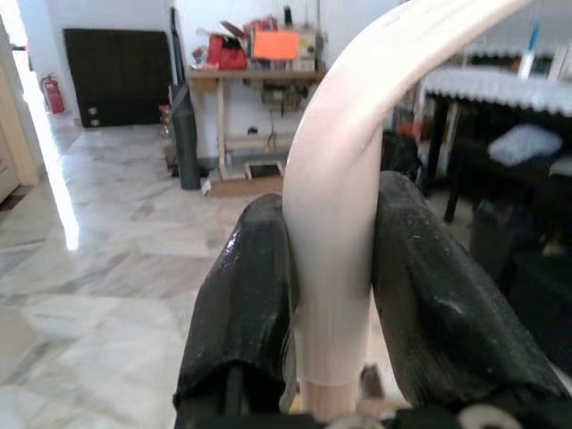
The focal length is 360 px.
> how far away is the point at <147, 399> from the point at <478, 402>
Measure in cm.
about 102.5 centimeters
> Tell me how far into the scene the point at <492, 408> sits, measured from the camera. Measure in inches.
about 2.8 inches
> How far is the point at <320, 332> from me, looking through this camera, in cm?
about 9.1 centimeters
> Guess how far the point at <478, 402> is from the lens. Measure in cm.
about 7.2 centimeters
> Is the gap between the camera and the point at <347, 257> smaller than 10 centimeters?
yep
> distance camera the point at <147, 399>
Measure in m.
about 0.912 meters
